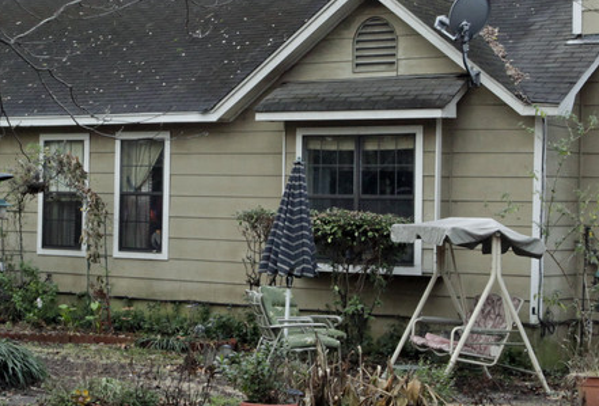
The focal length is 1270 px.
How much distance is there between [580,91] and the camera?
47.0 feet

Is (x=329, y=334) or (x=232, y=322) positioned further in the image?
(x=232, y=322)

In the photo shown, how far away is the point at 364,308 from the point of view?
46.6ft

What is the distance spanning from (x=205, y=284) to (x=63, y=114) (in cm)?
315

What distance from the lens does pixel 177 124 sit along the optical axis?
16.2 metres

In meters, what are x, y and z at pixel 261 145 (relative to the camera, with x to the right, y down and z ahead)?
(-0.47, -0.70, 15.60)

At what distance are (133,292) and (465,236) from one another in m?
6.04

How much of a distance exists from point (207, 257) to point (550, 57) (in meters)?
4.94

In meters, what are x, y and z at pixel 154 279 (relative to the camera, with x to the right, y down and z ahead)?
(-1.88, 0.98, 16.47)

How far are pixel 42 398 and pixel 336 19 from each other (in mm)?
6174

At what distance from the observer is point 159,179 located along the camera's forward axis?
1662 centimetres

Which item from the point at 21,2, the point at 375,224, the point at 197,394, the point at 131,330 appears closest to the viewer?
the point at 197,394

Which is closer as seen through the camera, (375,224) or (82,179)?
(375,224)

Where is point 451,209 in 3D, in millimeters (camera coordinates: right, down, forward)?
(1691, 71, 14251)

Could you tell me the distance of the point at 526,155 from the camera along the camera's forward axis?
13762 mm

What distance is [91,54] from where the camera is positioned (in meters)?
18.4

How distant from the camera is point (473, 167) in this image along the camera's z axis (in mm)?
14120

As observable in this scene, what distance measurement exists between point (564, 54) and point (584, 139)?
102 centimetres

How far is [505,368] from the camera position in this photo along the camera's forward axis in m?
13.7

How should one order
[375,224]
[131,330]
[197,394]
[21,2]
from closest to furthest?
1. [197,394]
2. [375,224]
3. [131,330]
4. [21,2]

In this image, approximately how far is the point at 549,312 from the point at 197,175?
4.80 m

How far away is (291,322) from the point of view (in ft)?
38.8
